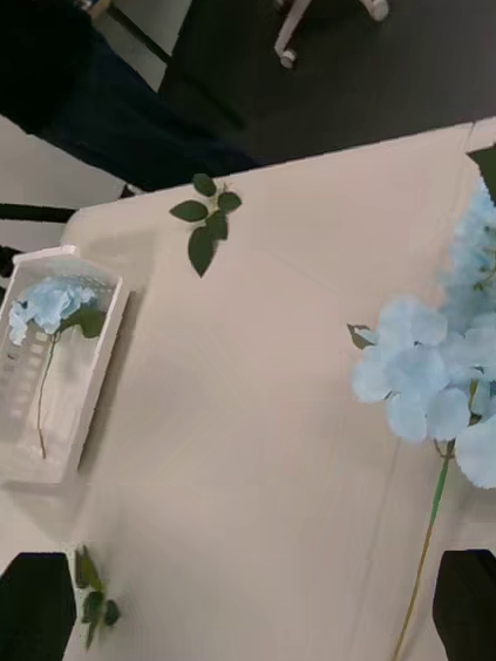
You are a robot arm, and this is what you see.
Prompt: the point at [398, 2] vs the point at [225, 610], which is further away
Reply in plain English.
Response: Of the point at [398, 2] and the point at [225, 610], the one sitting further away is the point at [398, 2].

Prompt: the point at [117, 154] vs the point at [13, 313], which is further away
Reply in plain English.
Response: Of the point at [117, 154] and the point at [13, 313], the one sitting further away is the point at [117, 154].

Prompt: the point at [89, 309] vs the point at [262, 60], which is further away
Reply in plain English.
Response: Of the point at [89, 309] and the point at [262, 60], the one sitting further away is the point at [262, 60].

Prompt: What's the distance to the point at [257, 224] from the camera position? Roughly is fine. Reply in plain English.
Response: From the viewpoint of this photo, the point at [257, 224] is 60 centimeters away.

Prompt: Next, the distance between the point at [117, 154] and the point at [262, 60]. Roughly is fine. Reply in plain English.
Response: The estimated distance from the point at [262, 60] to the point at [117, 154] is 126 centimeters.

Prompt: how far the point at [89, 309] from the point at [13, 313]
Roughly is fine. Reply in plain English.
Response: The Euclidean distance from the point at [89, 309] to the point at [13, 313] measures 12 centimeters.

Prompt: I want to know how far the point at [225, 610] is from the point at [398, 2]. Roughly is fine. Reply in plain English.
Response: The point at [225, 610] and the point at [398, 2] sit about 184 centimeters from each other.

